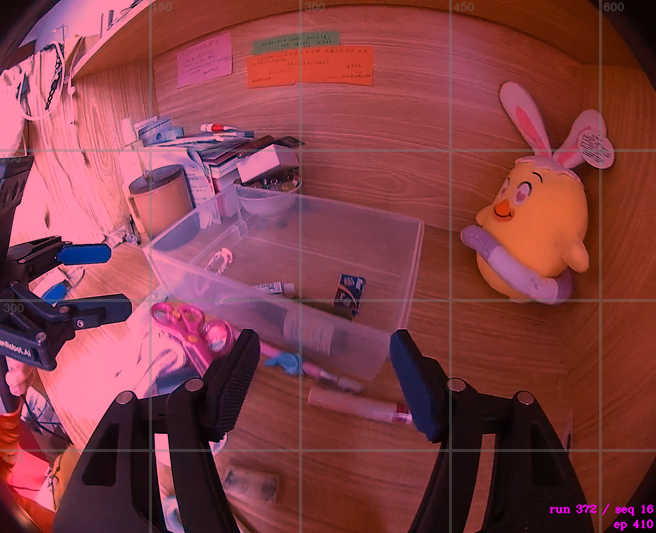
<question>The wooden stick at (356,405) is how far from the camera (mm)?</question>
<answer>173</answer>
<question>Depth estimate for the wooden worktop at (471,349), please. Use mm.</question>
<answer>216</answer>
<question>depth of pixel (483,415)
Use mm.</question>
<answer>59</answer>
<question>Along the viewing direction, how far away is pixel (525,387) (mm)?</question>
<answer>173</answer>
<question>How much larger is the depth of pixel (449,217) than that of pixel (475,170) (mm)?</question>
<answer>63</answer>
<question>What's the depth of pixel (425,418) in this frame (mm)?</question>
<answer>66</answer>
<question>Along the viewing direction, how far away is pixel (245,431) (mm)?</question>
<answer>164</answer>
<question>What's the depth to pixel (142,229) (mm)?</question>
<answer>384</answer>
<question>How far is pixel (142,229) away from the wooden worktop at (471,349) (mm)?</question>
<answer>538</answer>
